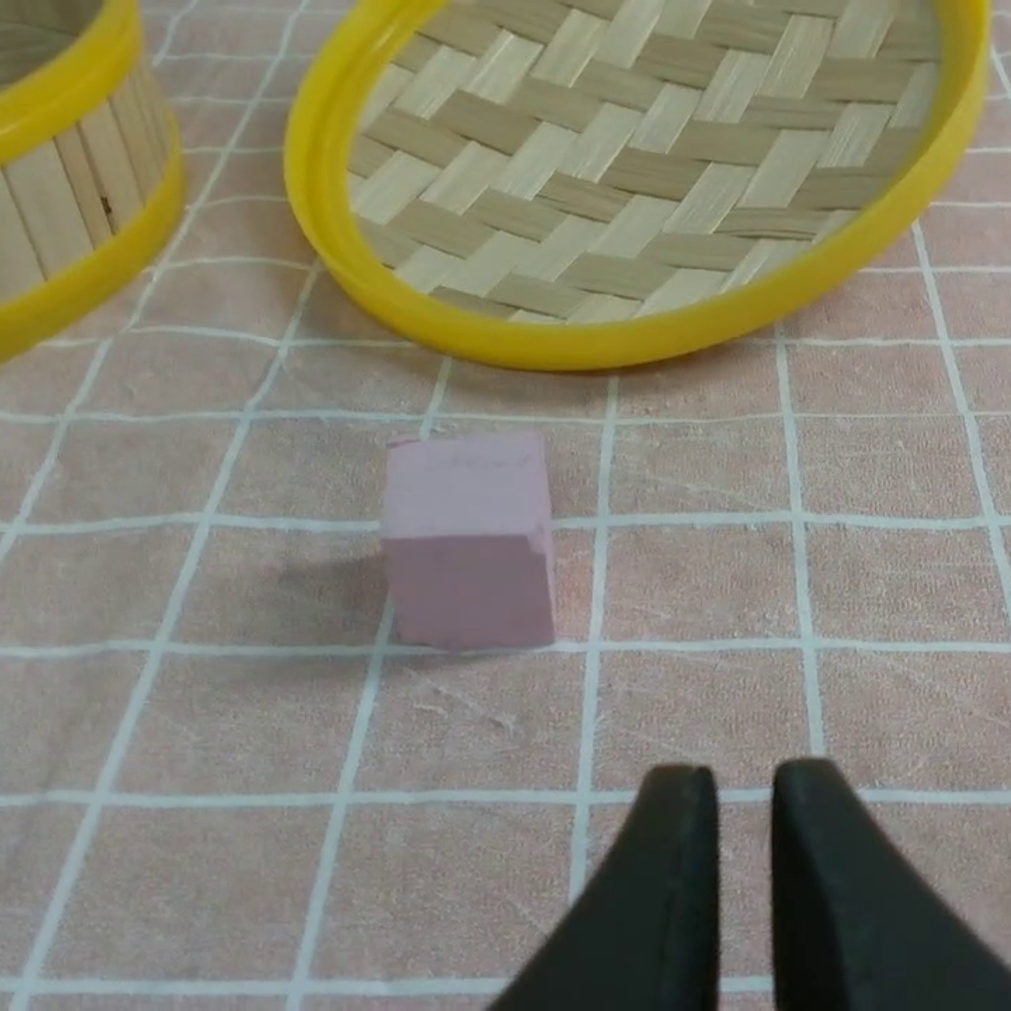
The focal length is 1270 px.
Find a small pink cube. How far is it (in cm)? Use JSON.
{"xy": [469, 507], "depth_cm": 27.1}
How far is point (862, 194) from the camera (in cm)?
36.9
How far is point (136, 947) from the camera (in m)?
0.24
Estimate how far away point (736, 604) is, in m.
0.30
